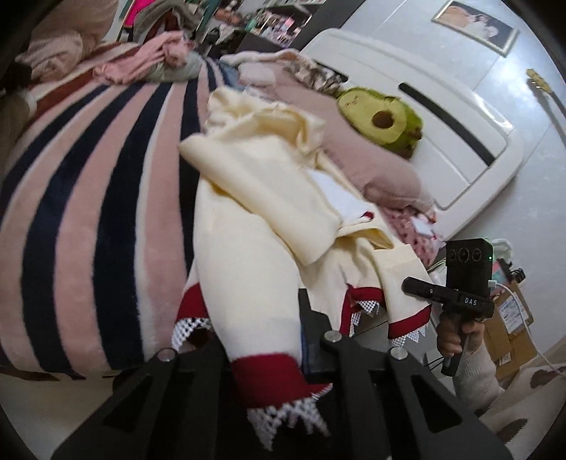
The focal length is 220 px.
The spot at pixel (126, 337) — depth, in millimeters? About 101 millimeters.
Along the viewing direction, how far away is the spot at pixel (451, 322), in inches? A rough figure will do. About 9 inches.
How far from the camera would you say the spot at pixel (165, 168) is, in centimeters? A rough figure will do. About 20 centimeters.
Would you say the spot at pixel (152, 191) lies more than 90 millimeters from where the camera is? Yes.
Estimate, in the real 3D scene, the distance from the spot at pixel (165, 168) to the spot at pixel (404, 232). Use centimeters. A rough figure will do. About 48 centimeters.
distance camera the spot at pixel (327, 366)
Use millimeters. About 69 millimeters.
